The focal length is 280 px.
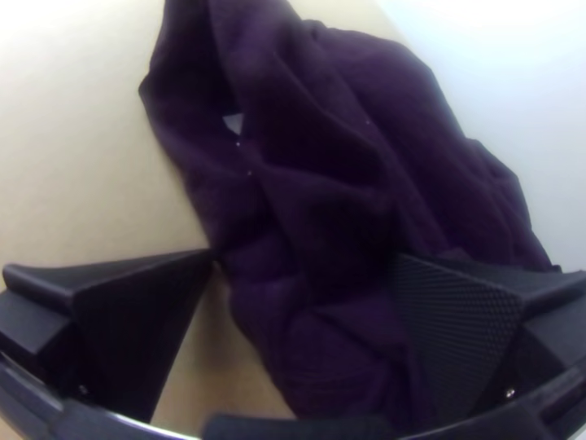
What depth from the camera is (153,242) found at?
10.1 cm

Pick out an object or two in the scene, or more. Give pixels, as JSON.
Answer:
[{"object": "purple-black cloth", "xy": [317, 187]}]

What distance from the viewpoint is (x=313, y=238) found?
94 mm

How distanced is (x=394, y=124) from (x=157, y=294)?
0.381ft

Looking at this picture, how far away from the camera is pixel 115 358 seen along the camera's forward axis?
49mm

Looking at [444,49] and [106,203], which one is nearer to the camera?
[106,203]

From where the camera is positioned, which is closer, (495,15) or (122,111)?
(122,111)

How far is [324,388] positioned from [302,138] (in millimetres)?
94

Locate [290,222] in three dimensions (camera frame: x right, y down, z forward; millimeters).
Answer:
(-1, 1, 94)

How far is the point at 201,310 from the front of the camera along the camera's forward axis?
9.9 centimetres

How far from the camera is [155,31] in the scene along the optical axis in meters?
0.12

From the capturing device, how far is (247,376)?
4.13 inches

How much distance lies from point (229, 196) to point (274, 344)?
0.06m

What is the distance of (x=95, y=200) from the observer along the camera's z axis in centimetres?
9.1

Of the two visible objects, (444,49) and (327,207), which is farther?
(444,49)

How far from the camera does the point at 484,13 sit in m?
0.31

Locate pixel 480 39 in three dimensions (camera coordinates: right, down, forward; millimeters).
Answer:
(339, -311, 337)
